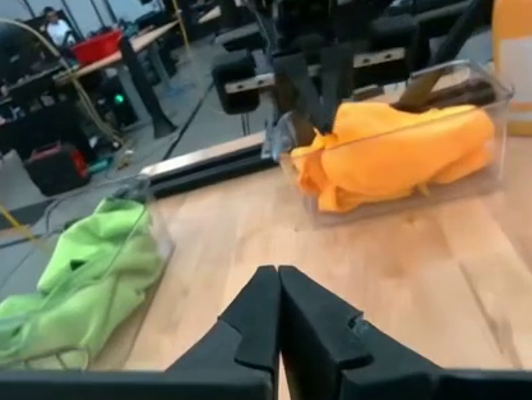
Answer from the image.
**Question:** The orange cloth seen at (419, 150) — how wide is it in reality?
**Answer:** 11.6 centimetres

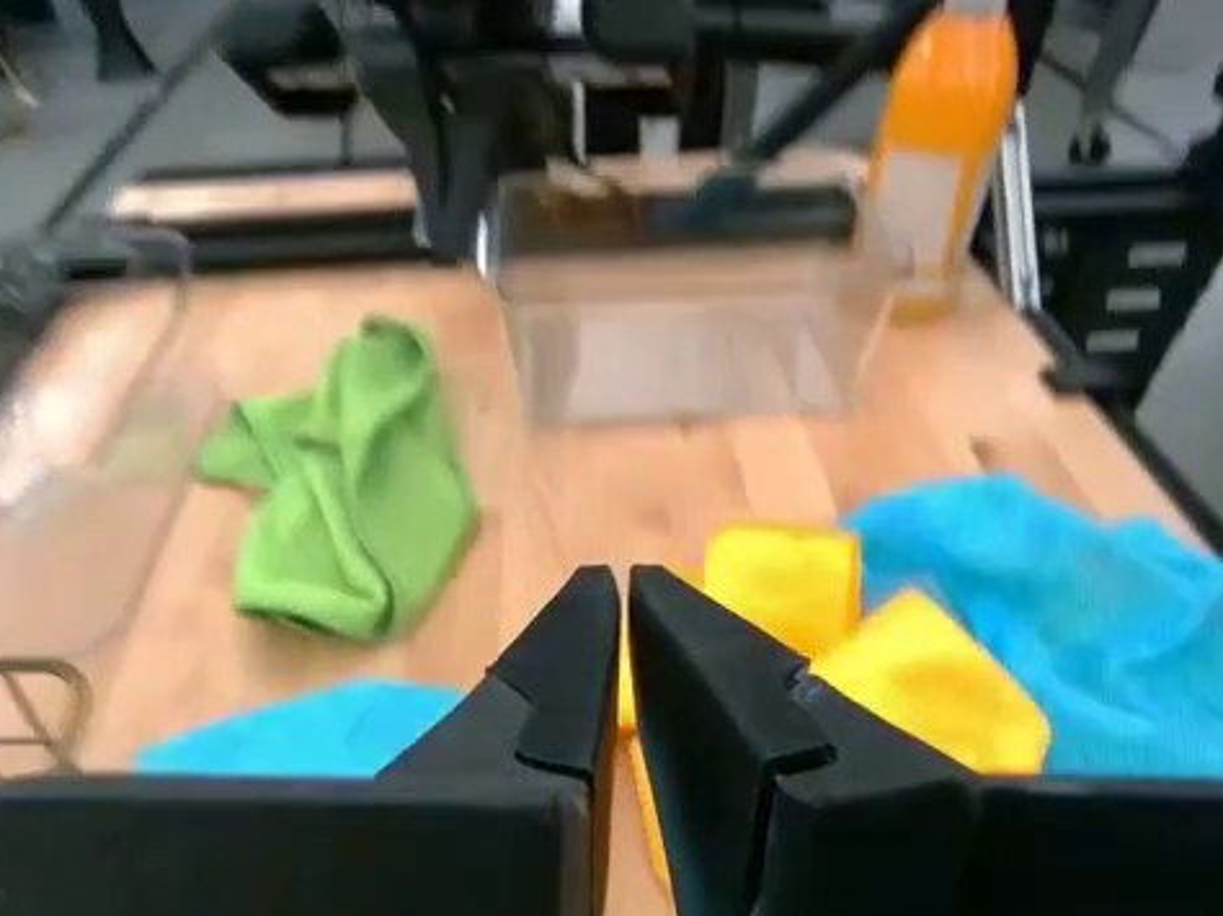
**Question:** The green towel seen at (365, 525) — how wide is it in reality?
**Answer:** 11.5 centimetres

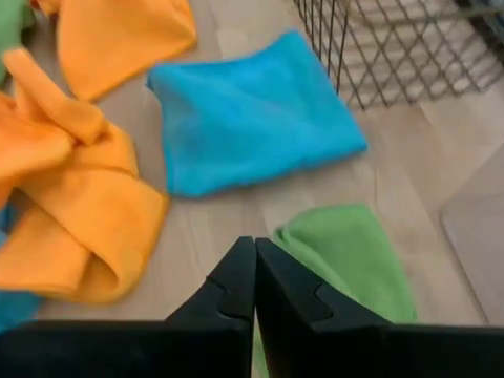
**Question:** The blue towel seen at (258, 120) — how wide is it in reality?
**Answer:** 16.4 centimetres

